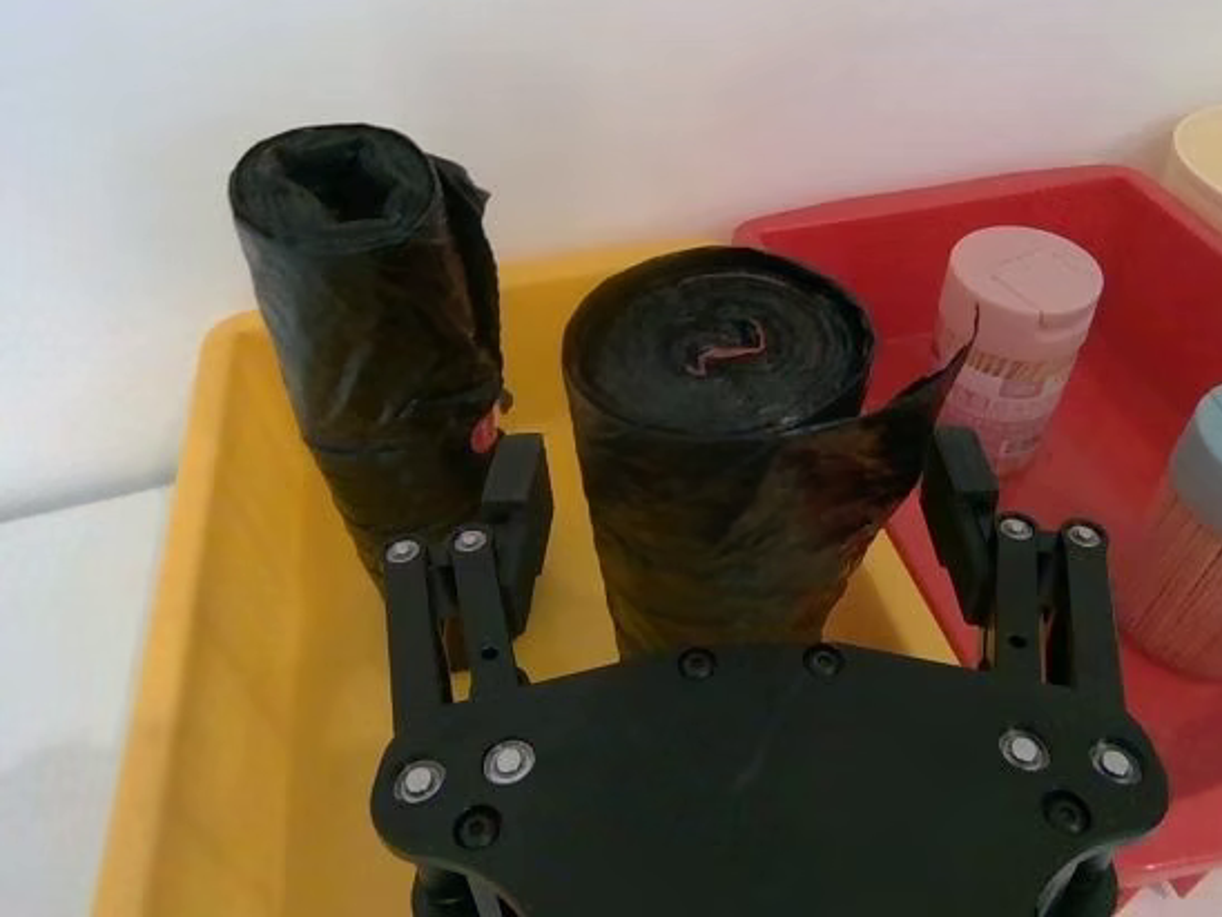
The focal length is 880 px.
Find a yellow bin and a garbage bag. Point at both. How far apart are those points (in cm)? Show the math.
Yellow bin: at (259, 728), depth ≈ 24.6 cm
Garbage bag: at (741, 483), depth ≈ 12.7 cm
Difference in the image plane ≈ 15.6 cm
Depth difference = 24.6 − 12.7 = 11.9 cm
Straight-line distance = √(difference in the image plane² + depth difference²) = √(15.6² + 11.9²) = 19.6 cm
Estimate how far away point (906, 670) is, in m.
0.115
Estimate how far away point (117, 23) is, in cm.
23.8
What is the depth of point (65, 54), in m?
0.238
